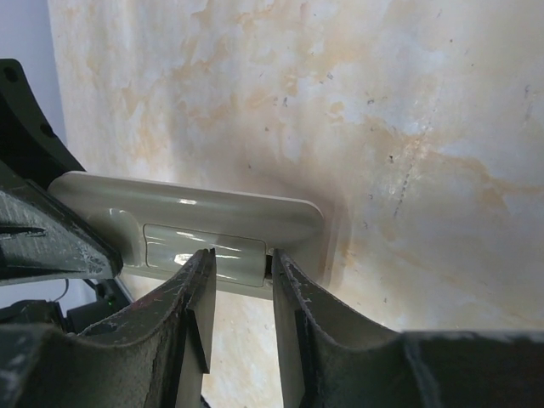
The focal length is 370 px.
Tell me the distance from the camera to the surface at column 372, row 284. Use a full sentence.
From where the picture was taken, the surface at column 372, row 284 is about 5.9 inches away.
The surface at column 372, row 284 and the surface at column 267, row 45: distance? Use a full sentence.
In the real scene, the surface at column 372, row 284 and the surface at column 267, row 45 are separated by 4.6 inches, point to point.
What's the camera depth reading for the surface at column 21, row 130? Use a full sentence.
The scene depth at the surface at column 21, row 130 is 7.0 inches.
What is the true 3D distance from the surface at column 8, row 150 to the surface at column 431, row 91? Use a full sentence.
The actual distance between the surface at column 8, row 150 and the surface at column 431, row 91 is close to 7.7 inches.
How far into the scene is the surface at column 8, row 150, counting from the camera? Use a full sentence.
In this image, the depth of the surface at column 8, row 150 is roughly 7.1 inches.
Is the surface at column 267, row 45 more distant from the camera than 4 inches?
Yes.
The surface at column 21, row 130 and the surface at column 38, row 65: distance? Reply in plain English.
Straight-line distance, the surface at column 21, row 130 to the surface at column 38, row 65: 20.0 inches.
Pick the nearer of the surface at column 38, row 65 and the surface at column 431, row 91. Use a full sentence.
Measured from the camera, the closer of the surface at column 38, row 65 and the surface at column 431, row 91 is the surface at column 431, row 91.
